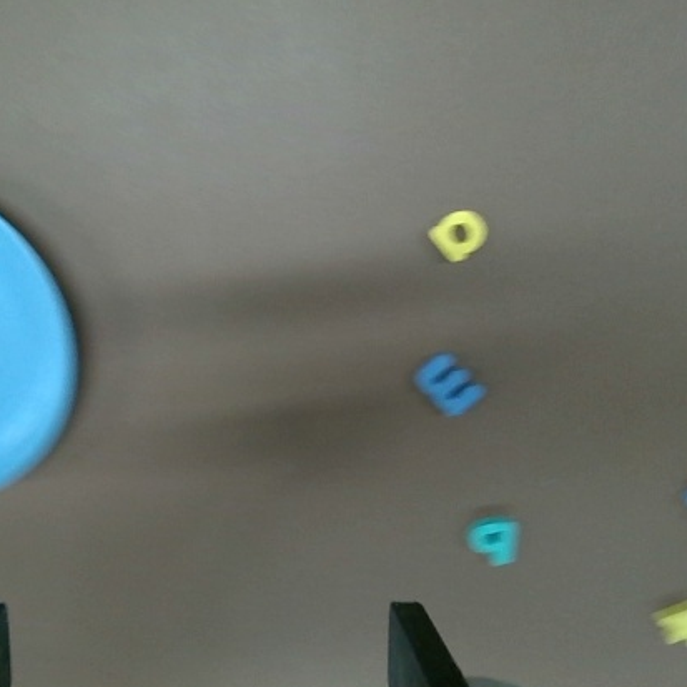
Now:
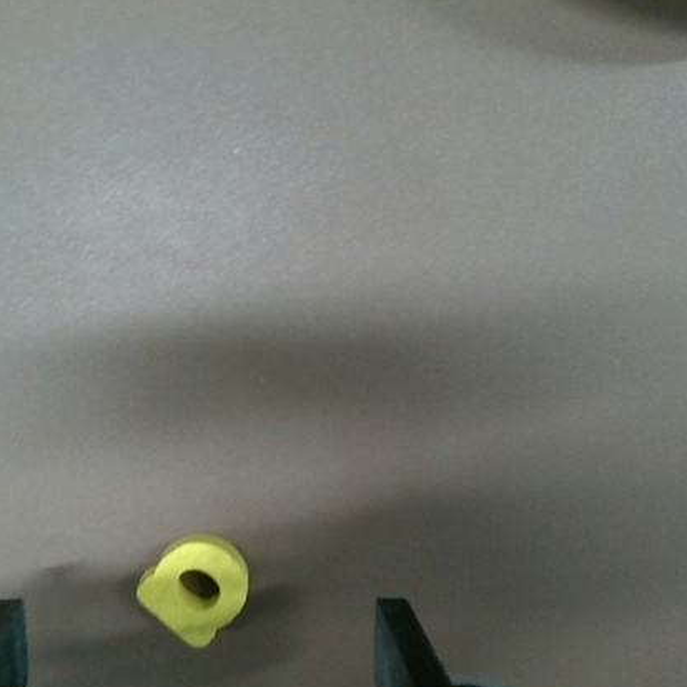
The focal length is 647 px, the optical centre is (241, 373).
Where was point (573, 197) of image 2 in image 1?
[665, 52]
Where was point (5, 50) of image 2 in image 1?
out of view
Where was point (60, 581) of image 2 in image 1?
[392, 228]
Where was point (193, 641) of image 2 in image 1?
[454, 257]
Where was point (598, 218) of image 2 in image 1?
[675, 64]
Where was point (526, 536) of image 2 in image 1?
[613, 222]
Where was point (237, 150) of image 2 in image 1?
[509, 19]
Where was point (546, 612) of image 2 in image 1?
[616, 261]
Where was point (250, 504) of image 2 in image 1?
[486, 196]
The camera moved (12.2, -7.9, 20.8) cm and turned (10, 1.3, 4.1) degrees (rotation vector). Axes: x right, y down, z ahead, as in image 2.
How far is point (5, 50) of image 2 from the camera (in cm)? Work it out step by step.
Same point in image 1: out of view, so can't triangulate
Estimated depth ≈ 15.6 cm
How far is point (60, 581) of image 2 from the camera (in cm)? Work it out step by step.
Same point in image 1: (392, 228)
Lens distortion: small
Without the rotation = (392, 228) rotated by (-10, -1.3, -4.1) degrees = (367, 334)
Shift in x = 367 - 60 = 307 px
Pixels from centre = 367 - 241 = 126 px
Depth = (focal length * move right - pixels from centre * move ahead) / shift = (647 * 12.2 - 126 * 20.8) / 307 = (7893.4 - 2620.8) / 307 = 5272.6 / 307 = 17.2 cm
